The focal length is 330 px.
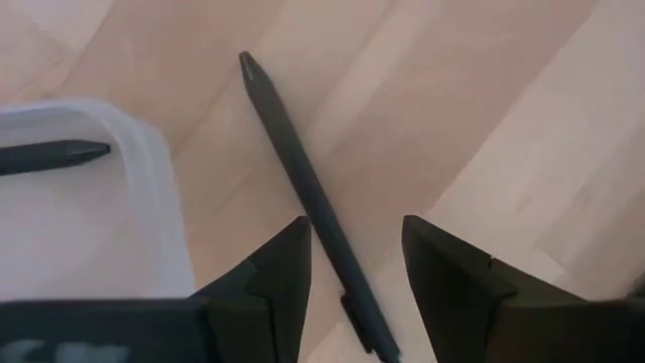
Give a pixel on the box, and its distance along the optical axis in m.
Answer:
(91, 192), 0.116 m

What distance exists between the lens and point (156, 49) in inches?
4.49

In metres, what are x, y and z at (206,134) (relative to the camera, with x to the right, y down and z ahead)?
(-0.042, -0.017, 0.120)

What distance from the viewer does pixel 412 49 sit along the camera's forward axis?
0.398ft

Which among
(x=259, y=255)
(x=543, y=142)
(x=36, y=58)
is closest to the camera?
(x=259, y=255)

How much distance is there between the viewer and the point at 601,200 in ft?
0.445

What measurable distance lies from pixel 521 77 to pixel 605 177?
0.057 m

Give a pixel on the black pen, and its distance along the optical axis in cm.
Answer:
(302, 192), 12.5 cm

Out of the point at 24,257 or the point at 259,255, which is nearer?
the point at 259,255

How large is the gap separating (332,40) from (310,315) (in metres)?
0.108

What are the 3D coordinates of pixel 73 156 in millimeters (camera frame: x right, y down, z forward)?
(-84, -8, 110)

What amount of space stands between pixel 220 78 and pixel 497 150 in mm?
110

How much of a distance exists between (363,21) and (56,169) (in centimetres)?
12.1

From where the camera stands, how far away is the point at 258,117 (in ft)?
0.397

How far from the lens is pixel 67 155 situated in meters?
0.110

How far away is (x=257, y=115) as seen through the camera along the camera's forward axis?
0.121m

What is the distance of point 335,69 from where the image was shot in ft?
0.397

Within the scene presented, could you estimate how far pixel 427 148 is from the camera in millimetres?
128

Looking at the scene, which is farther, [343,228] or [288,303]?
[343,228]
